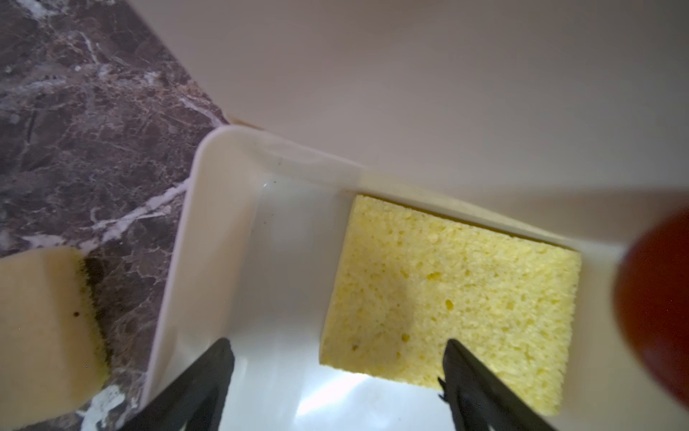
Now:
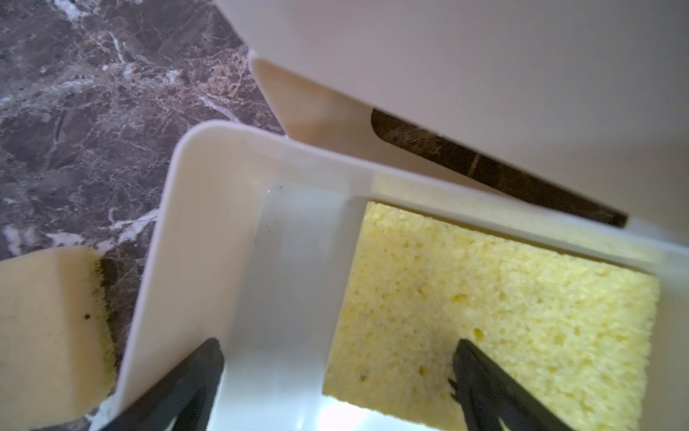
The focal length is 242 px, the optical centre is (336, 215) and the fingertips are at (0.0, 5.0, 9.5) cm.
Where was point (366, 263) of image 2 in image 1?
[356, 248]
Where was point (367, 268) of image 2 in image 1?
[357, 253]
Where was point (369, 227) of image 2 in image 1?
[359, 218]
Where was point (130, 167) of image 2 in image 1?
[111, 167]
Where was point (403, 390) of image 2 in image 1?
[388, 355]
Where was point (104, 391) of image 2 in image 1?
[98, 385]
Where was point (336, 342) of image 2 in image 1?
[330, 318]
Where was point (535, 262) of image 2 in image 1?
[492, 244]
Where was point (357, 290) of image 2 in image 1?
[349, 272]
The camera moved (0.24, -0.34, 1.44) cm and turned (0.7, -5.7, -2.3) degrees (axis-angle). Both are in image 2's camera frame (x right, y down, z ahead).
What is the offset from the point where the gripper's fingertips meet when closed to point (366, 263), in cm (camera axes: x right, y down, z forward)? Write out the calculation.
Same point in image 1: (356, 248)
Lens distortion: small, but non-square pixels can throw off triangulation
Estimated depth ≈ 9.8 cm
Right of the camera = (x − centre x) × depth ÷ focal length = (366 − 336) × 9.8 ÷ 242 = 1.2 cm
Down from the camera = (y − centre y) × depth ÷ focal length = (263 − 215) × 9.8 ÷ 242 = 1.9 cm
From the fingertips = (right, down, depth) − fingertips = (1.2, 1.9, 9.8) − (0.0, 5.0, 9.5) = (1.2, -3.1, 0.3) cm
If I closed now, would that point be between the fingertips? no
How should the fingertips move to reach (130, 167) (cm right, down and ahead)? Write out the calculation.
Same point in image 1: (111, 167)
Lens distortion: small
With the camera's turn undone = (111, 167) rotated by (-0.7, 5.7, 2.3) degrees = (154, 166)
Shift in x = 154 − 130 = 24 px
Pixels from centre = 154 − 336 = -182 px
Depth = (focal length × move right − pixels from centre × move ahead) ÷ shift = (242 × 0.24 − (-182) × 1.44) ÷ 24 = (58.08 − (-262.08)) ÷ 24 = 320.16 ÷ 24 = 13.3 cm
Right of the camera = (x − centre x) × depth ÷ focal length = (130 − 336) × 13.3 ÷ 242 = -11.3 cm
Down from the camera = (y − centre y) × depth ÷ focal length = (167 − 215) × 13.3 ÷ 242 = -2.6 cm
From the fingertips = (right, down, depth) − fingertips = (-11.3, -2.6, 13.3) − (0.0, 5.0, 9.5) = (-11.3, -7.6, 3.8) cm
If I closed now, would that point be between the fingertips? no
